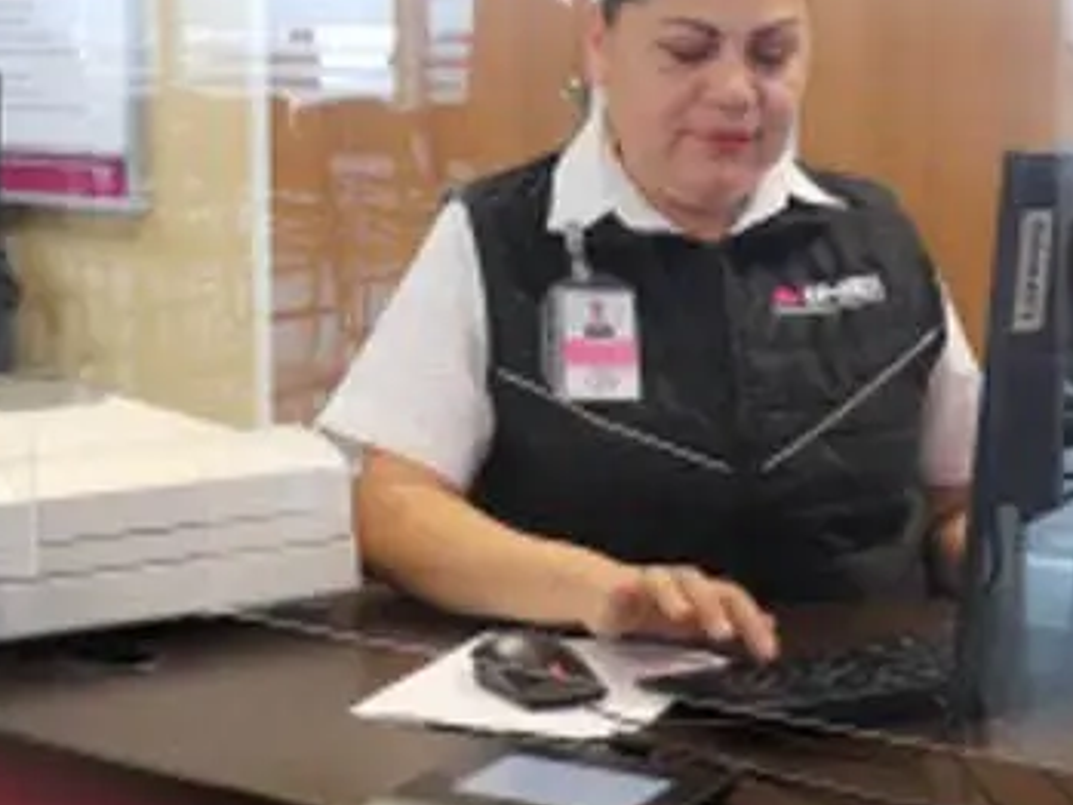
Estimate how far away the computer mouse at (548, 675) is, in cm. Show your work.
Endpoints: (473, 675), (598, 675)
Actual size ≈ 8.9 cm
Size in the image = 598 - 473 = 125 px
Focal length ≈ 2450 px
Depth = focal length × actual size / size in the image = 2450 × 8.9 / 125 = 174.4 cm
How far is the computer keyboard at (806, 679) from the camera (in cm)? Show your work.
Endpoints: (657, 689), (954, 652)
Actual size ≈ 20.9 cm
Size in the image = √((954 - 657)² + (689 - 652)²) = 299 px
Depth = focal length × actual size / size in the image = 2450 × 20.9 / 299 = 171.3 cm
